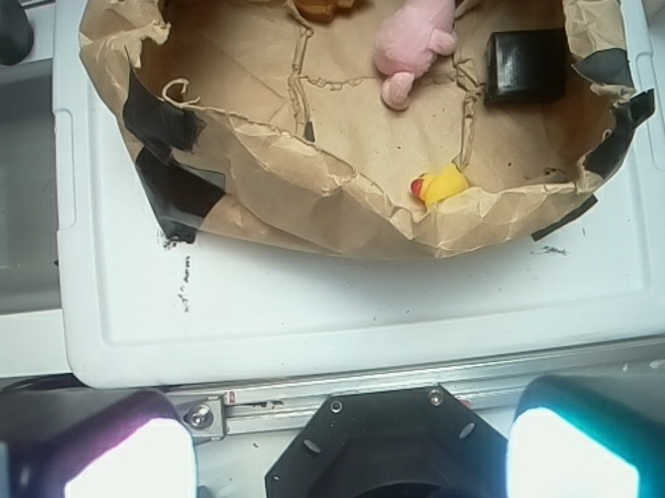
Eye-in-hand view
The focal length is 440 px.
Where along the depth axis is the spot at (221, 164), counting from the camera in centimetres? The spot at (221, 164) sits about 18.1cm away.
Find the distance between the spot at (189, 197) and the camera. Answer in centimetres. Roughly 23.4cm.
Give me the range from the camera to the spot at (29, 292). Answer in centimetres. 31.2cm.
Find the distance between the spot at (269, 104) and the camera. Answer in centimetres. Roughly 29.6cm from the viewpoint.
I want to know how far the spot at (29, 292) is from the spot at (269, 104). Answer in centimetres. Looks like 22.2cm.
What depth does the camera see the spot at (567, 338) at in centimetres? The depth is 28.1cm.
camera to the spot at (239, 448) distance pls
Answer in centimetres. About 28.3cm.
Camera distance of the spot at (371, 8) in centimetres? Maybe 30.1cm.
